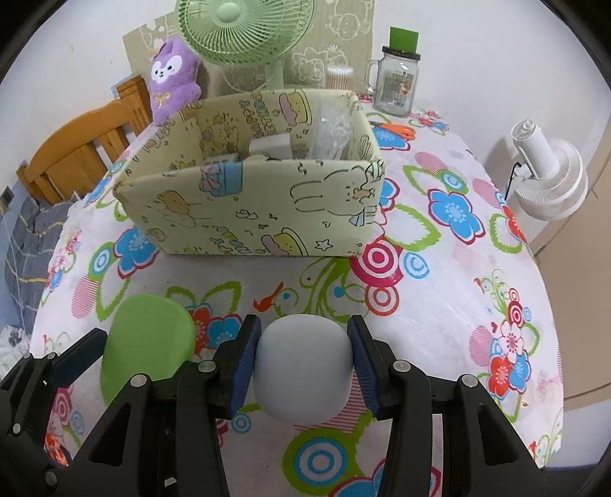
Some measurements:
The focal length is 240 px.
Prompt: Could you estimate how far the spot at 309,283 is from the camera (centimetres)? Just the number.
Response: 19.4

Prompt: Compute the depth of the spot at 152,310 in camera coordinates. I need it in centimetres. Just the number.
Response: 12.3

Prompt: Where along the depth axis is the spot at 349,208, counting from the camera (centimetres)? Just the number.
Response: 15.0

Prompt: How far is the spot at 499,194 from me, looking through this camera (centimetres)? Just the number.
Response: 25.9

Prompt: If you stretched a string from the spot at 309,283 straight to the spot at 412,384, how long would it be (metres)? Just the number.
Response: 0.136

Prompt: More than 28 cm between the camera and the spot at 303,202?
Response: No

